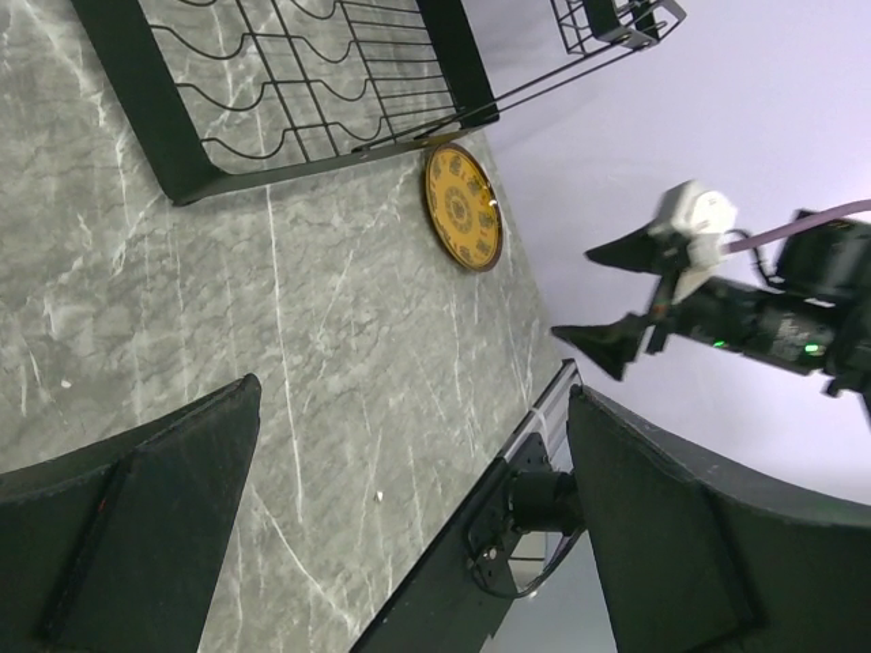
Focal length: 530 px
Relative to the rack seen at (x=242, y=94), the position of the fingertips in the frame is lower.
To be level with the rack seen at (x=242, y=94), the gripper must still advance 28.8 cm.
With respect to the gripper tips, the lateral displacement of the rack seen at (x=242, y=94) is 13.5 cm to the left.
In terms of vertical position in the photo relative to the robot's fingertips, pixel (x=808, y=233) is further up.
